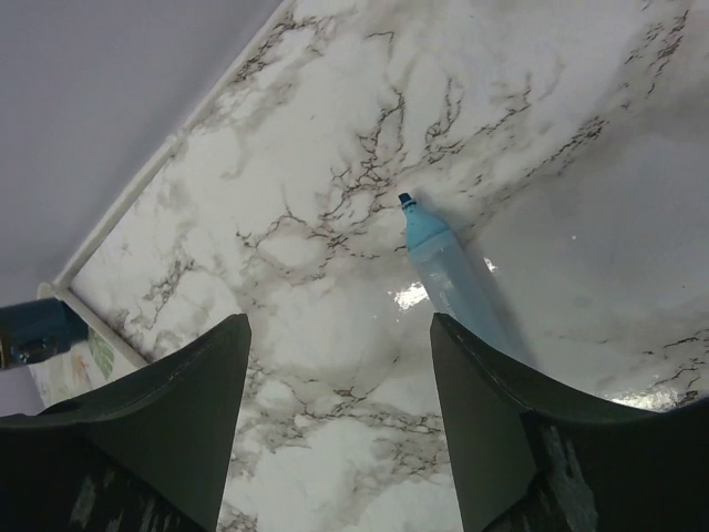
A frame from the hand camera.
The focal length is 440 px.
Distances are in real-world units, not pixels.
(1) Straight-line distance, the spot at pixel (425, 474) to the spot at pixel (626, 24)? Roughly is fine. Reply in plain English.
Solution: 221 mm
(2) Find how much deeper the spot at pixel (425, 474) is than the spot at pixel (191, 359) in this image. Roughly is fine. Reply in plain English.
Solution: The spot at pixel (425, 474) is 135 mm farther back.
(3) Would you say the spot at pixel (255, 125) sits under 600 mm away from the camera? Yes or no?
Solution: Yes
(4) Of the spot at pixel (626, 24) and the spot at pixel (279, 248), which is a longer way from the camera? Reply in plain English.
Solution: I'd go with the spot at pixel (279, 248).
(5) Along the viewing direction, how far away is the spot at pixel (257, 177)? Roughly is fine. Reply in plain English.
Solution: The spot at pixel (257, 177) sits about 265 mm away.
